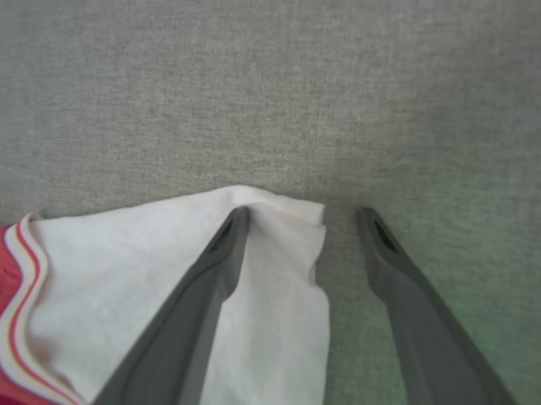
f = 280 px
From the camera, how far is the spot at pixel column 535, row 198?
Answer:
Roughly 7.1cm.
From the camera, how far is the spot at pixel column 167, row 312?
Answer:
Roughly 6.8cm.
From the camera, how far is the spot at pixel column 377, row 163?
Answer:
Roughly 8.2cm.
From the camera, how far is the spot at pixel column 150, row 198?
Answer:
Roughly 10.4cm.
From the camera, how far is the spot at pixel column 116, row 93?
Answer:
Roughly 10.8cm.
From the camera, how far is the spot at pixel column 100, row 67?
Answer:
Roughly 11.0cm.
